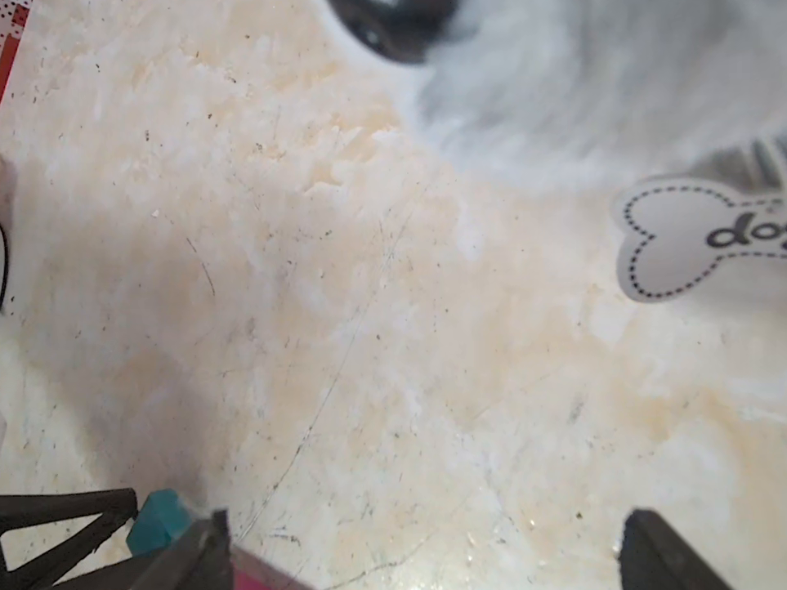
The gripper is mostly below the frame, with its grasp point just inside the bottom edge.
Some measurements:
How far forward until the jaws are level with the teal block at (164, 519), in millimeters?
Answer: approx. 141 millimeters
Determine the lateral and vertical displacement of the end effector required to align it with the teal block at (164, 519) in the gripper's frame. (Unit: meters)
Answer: 0.137 meters to the left, then 0.166 meters down
